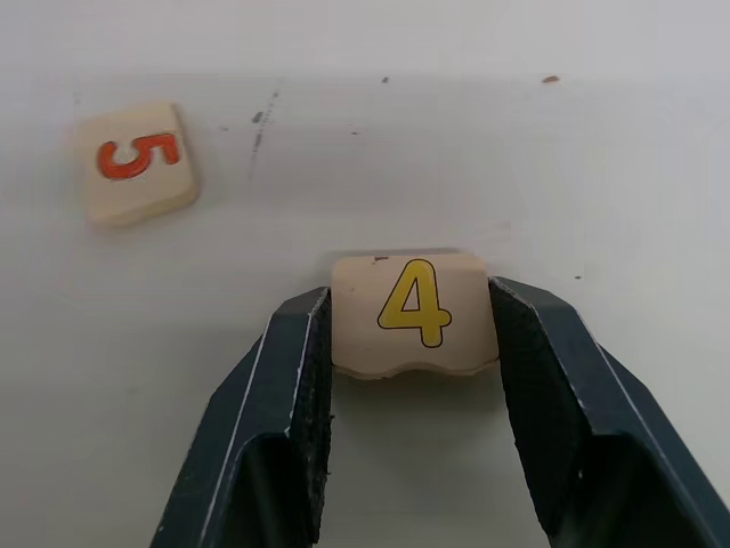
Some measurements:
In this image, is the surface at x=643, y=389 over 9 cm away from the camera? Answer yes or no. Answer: no
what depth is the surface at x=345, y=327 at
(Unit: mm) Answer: The surface at x=345, y=327 sits about 96 mm away.
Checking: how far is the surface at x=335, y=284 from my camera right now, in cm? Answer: The camera is 10.1 cm from the surface at x=335, y=284.
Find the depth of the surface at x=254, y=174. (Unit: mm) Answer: 132 mm.
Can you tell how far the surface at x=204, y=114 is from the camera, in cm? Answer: Roughly 14.1 cm.
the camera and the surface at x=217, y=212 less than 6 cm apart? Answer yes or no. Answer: no
